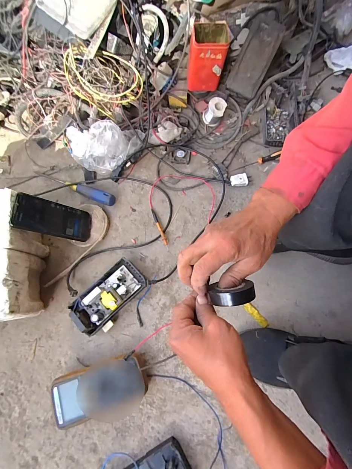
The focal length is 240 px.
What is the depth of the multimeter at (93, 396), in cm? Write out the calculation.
Opposite edges: (53, 408), (145, 381)
True span ~ 19.3 cm
Span in the image = sqrt((145 - 53)**2 + (408 - 381)**2) = 96 px
Distance from the camera = focal length * true span / span in the image = 240 * 19.3 / 96 = 48.2 cm
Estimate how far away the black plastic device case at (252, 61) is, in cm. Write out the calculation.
Opposite edges: (273, 15), (235, 93)
True span ~ 23.3 cm
Span in the image = sqrt((273 - 235)**2 + (93 - 15)**2) = 87 px
Distance from the camera = focal length * true span / span in the image = 240 * 23.3 / 87 = 64.3 cm
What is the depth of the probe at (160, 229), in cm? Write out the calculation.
Opposite edges: (151, 208), (167, 245)
True span ~ 10.1 cm
Span in the image = sqrt((167 - 151)**2 + (245 - 208)**2) = 40 px
Distance from the camera = focal length * true span / span in the image = 240 * 10.1 / 40 = 60.6 cm
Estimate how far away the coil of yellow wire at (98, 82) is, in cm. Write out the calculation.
Opposite edges: (64, 52), (136, 102)
True span ~ 22.0 cm
Span in the image = sqrt((136 - 64)**2 + (102 - 52)**2) = 88 px
Distance from the camera = focal length * true span / span in the image = 240 * 22.0 / 88 = 60.0 cm
